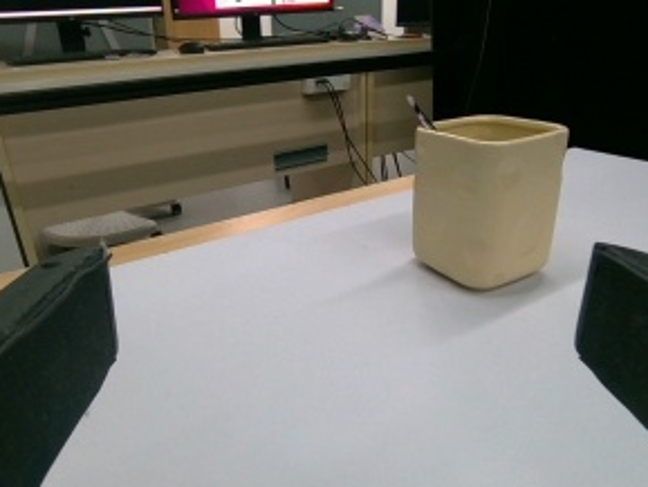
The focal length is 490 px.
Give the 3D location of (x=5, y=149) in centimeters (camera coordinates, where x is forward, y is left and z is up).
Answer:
(120.5, 83.0, 24.5)

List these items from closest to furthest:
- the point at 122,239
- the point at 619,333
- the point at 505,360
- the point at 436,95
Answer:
the point at 619,333 < the point at 505,360 < the point at 436,95 < the point at 122,239

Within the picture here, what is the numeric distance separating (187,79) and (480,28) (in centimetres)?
87.3

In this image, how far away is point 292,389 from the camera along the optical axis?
268 mm

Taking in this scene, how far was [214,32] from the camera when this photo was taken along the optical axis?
1.99 m

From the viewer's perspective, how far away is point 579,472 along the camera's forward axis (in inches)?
8.55

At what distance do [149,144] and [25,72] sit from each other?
1.186ft

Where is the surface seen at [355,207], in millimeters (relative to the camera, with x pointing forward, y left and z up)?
(527, -33, 39)

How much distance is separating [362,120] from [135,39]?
1013 mm

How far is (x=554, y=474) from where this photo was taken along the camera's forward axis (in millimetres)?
216

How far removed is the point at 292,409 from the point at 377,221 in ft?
0.88

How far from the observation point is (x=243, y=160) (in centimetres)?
157.5

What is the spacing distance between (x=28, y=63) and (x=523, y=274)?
4.842 feet

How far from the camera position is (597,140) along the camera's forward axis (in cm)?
135.9

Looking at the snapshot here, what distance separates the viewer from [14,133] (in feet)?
3.94

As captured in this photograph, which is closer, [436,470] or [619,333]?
[619,333]

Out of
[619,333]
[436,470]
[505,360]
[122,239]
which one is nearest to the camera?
[619,333]

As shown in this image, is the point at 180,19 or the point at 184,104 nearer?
the point at 184,104

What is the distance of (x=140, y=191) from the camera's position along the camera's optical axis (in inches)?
56.50

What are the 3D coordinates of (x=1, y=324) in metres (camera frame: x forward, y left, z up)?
(0.063, 0.043, -0.011)

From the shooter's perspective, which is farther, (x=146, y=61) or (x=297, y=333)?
(x=146, y=61)

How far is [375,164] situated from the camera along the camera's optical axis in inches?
72.68

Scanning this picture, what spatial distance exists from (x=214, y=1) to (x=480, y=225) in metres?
1.62
